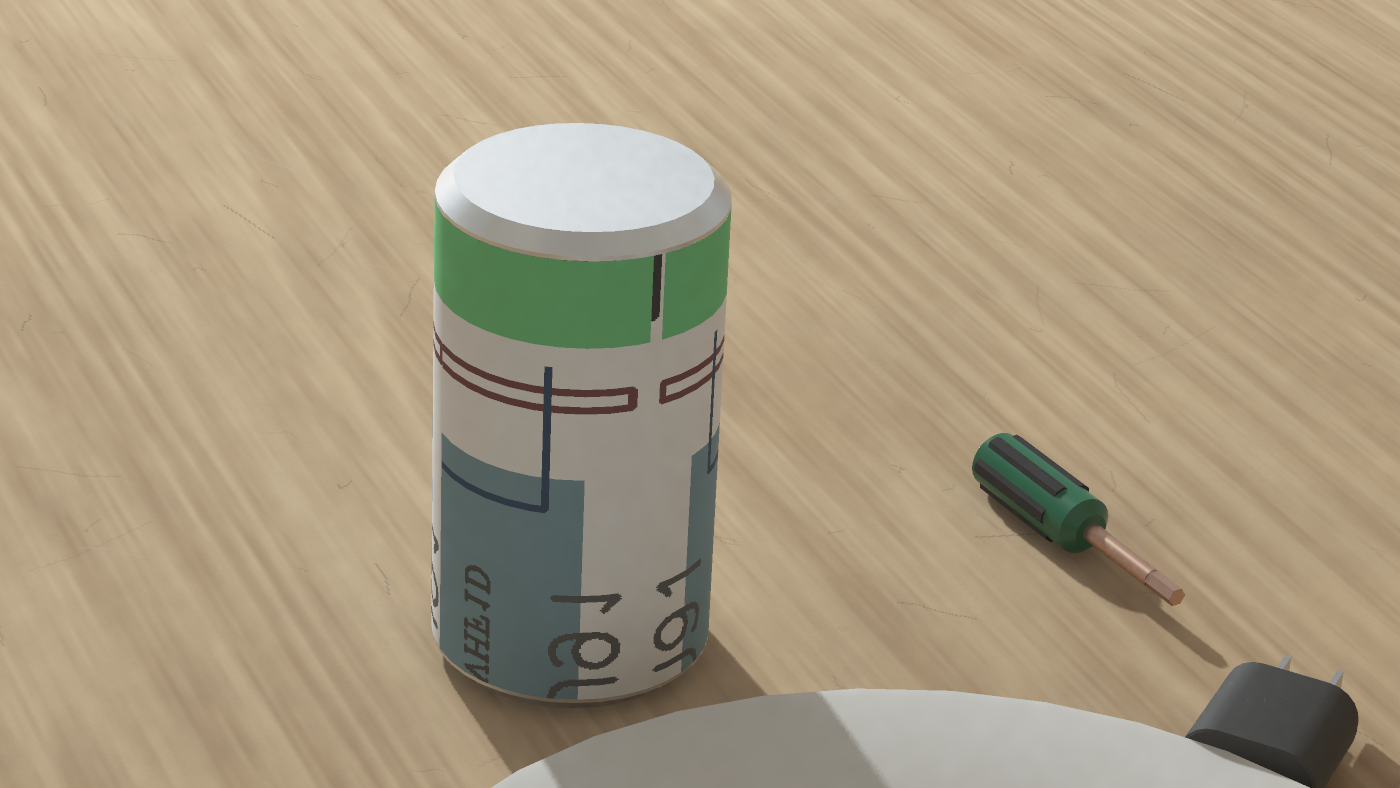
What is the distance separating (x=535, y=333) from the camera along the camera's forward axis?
2.379ft

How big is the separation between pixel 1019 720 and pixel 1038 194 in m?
0.318

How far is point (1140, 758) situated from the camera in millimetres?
742

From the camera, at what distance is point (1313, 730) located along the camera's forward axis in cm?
74.7

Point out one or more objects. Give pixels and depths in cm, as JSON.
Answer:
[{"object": "screwdriver", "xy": [1058, 506], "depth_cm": 84.0}, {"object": "plug", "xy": [1281, 721], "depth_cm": 74.8}]

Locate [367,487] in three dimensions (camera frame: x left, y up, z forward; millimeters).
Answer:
(85, -24, 860)

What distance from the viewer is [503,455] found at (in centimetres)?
74.3

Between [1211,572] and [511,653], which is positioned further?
[1211,572]

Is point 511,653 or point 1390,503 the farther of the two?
point 1390,503

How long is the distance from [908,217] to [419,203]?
0.149 meters

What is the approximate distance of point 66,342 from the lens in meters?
0.923

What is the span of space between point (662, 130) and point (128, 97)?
17.2cm

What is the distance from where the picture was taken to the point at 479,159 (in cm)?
74.8

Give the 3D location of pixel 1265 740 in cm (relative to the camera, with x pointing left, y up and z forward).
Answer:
(-12.5, -7.7, 74.1)

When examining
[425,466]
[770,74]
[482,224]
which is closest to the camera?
[482,224]

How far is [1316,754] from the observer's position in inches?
29.20

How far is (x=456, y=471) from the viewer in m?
0.755

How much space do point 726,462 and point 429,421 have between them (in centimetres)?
8.1
